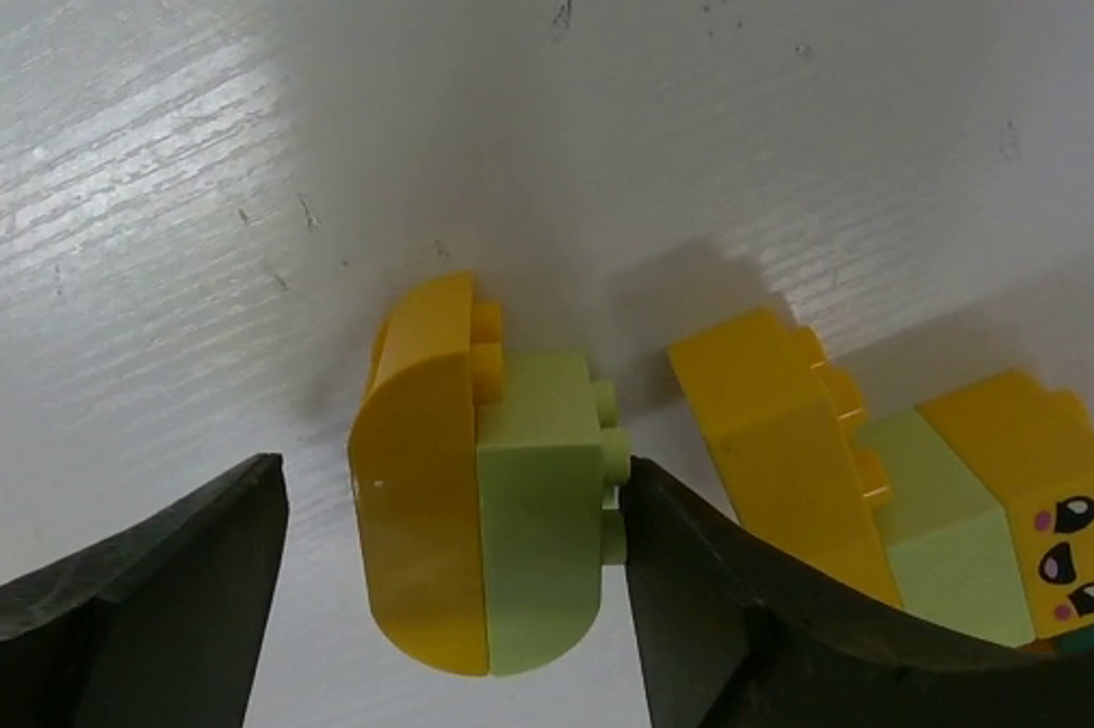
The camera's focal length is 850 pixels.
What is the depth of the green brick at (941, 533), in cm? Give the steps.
Real span ~ 1.8 cm
Opposite edges: (886, 549), (1005, 516)
Apparent span = sqrt((1005 - 886)**2 + (549 - 516)**2) = 123 px
Depth = focal length * real span / apparent span = 850 * 1.8 / 123 = 12.4 cm
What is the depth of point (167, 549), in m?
0.099
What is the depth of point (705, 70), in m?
0.130
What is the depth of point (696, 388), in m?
0.137
